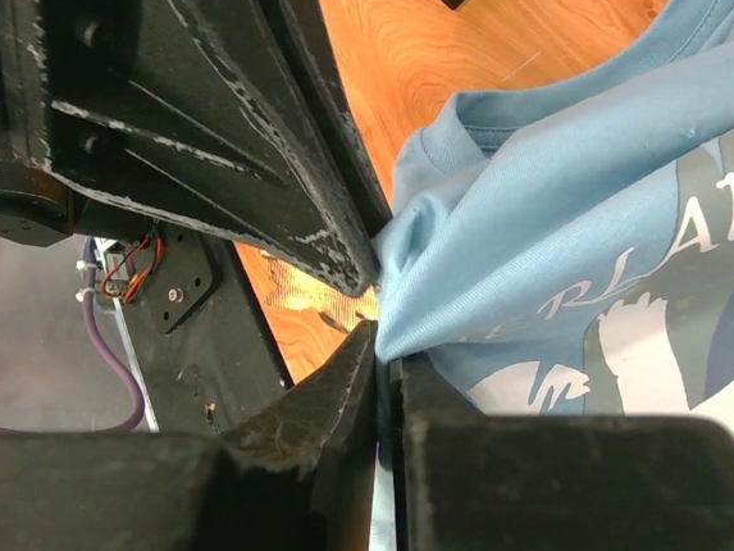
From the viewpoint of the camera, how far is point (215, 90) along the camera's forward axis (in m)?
0.116

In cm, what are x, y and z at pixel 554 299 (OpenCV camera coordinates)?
(4.1, 0.5, 11.7)

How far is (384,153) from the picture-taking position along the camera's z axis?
1.022ft

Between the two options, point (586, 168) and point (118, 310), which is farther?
point (118, 310)

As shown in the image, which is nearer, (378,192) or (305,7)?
(305,7)

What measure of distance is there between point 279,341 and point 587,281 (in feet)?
0.839

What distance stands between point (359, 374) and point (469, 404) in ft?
0.077

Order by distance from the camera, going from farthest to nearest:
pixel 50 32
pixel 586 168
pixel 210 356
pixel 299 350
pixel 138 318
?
pixel 138 318, pixel 210 356, pixel 299 350, pixel 586 168, pixel 50 32

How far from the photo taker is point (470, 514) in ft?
0.102

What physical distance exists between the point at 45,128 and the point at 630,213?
0.406 feet

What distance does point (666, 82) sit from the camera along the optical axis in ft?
0.442

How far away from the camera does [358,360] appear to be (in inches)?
4.44

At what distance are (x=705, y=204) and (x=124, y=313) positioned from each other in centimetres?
42.5

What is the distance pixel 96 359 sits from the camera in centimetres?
46.1

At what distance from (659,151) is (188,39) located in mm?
108

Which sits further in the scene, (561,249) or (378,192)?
(378,192)

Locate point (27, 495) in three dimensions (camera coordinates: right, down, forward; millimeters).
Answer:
(-20, 13, 34)

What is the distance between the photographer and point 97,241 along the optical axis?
0.478 m

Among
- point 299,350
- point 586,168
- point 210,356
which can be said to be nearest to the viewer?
point 586,168

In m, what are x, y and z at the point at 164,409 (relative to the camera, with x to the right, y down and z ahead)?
(-0.142, 0.095, 0.401)

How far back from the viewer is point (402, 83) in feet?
1.018

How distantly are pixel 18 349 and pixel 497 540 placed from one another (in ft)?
2.029

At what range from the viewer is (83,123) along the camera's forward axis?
12.8cm
